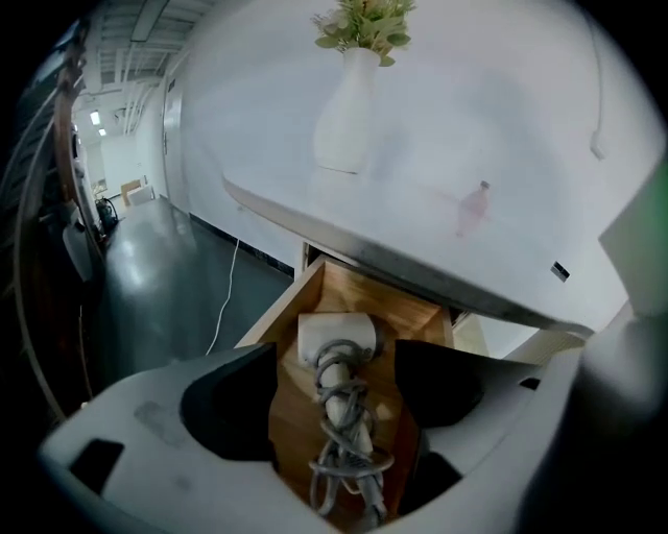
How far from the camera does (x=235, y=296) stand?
80.6 cm

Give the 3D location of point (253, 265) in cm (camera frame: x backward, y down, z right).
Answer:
(-103.7, -0.1, -58.9)

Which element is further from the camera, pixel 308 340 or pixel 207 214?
pixel 207 214

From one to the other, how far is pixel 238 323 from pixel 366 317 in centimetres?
74.3

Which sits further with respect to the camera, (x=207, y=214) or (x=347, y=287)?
(x=207, y=214)

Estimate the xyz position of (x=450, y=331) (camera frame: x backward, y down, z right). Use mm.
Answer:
(-175, 88, 152)

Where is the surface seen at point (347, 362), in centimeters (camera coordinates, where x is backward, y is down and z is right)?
(-16.1, 11.0, 1.2)

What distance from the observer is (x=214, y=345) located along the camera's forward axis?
56.8cm

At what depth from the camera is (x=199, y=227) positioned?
1.33m

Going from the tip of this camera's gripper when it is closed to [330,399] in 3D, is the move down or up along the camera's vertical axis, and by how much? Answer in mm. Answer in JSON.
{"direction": "down", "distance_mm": 69}

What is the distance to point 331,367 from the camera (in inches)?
5.90

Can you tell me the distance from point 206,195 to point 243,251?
70.0 centimetres

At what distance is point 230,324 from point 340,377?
77.5 centimetres

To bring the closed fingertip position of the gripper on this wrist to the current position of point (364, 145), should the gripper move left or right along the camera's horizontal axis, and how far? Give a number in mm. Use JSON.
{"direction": "right", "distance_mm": 36}

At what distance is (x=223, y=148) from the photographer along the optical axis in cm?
79.7

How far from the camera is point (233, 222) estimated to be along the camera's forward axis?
1092 millimetres

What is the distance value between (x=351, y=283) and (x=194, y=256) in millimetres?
1379

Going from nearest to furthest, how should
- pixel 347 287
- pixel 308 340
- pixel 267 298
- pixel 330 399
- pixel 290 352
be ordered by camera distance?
pixel 330 399
pixel 308 340
pixel 290 352
pixel 347 287
pixel 267 298

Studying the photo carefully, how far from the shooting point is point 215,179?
0.97 metres

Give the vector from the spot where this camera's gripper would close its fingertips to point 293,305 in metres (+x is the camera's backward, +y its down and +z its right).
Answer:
(-0.078, -0.004, -0.061)

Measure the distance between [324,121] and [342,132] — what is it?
0.03 meters

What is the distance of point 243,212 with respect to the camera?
3.202 feet

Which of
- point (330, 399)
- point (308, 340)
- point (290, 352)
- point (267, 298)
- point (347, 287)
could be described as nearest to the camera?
point (330, 399)

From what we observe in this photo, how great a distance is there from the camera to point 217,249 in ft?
3.63

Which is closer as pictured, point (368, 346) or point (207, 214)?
point (368, 346)

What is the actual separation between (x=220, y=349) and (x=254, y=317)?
0.23m

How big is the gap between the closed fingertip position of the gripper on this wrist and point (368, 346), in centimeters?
9.8
